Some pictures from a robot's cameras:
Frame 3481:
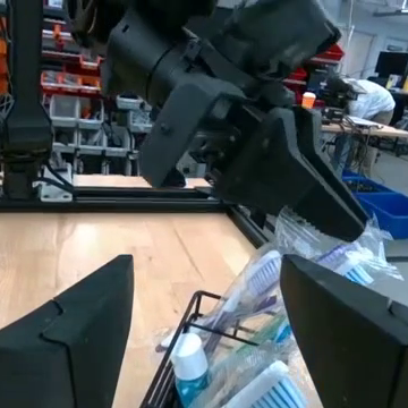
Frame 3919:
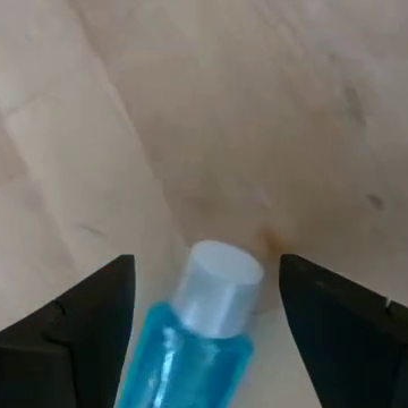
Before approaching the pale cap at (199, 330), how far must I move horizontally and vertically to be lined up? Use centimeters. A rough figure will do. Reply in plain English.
You point straight at the pale cap at (199, 330) after moving 0 cm left and 2 cm down.
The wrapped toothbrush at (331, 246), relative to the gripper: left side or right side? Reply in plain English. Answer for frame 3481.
The wrapped toothbrush at (331, 246) is positioned to the gripper's right.
